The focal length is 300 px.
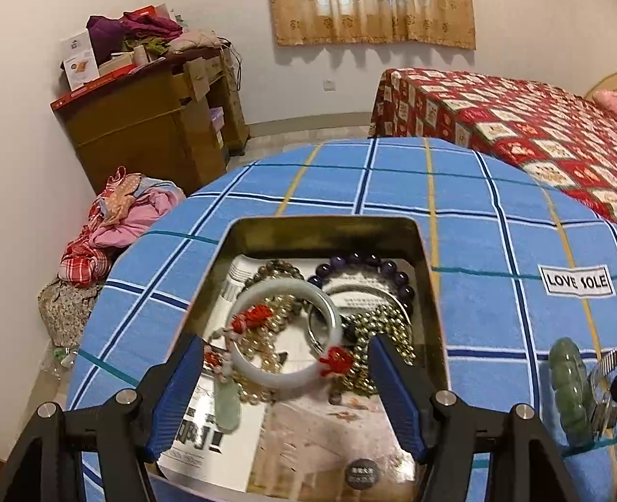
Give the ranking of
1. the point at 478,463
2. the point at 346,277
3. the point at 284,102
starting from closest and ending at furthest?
the point at 478,463, the point at 346,277, the point at 284,102

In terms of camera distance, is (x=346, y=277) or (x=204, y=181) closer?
(x=346, y=277)

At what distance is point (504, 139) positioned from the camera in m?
0.466

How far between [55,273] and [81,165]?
1.688ft

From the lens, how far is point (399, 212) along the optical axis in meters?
0.289

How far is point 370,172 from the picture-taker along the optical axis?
1.144 ft

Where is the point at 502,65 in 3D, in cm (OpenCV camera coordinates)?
(166.2, -155.3, 170.3)

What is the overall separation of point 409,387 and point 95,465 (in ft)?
0.635

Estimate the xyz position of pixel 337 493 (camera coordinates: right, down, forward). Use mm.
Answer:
(18, 126, 116)

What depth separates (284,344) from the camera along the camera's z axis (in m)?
0.192

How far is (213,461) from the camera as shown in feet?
0.429

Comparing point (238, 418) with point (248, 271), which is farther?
point (248, 271)

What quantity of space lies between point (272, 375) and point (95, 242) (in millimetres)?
1047

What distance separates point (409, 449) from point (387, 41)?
2236mm

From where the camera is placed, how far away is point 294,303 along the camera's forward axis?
0.207 meters

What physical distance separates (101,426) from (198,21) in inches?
91.01

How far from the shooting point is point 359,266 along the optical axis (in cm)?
23.6

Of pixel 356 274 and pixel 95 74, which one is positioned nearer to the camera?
pixel 356 274

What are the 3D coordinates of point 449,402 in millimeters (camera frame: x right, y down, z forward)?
(42, 43, 71)

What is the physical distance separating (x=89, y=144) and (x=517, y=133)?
4.877ft

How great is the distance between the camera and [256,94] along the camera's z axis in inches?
77.47

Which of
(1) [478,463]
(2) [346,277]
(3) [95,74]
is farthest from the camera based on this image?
(3) [95,74]

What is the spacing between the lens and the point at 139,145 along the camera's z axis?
1.010 m
